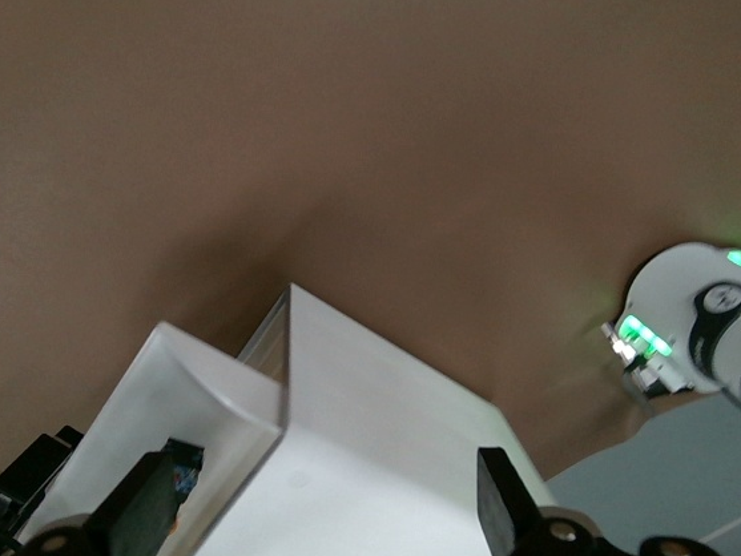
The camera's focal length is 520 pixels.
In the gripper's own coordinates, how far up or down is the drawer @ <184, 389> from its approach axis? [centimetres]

5.4 down

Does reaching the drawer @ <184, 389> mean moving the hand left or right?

left

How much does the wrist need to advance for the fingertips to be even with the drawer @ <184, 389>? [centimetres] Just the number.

21.6

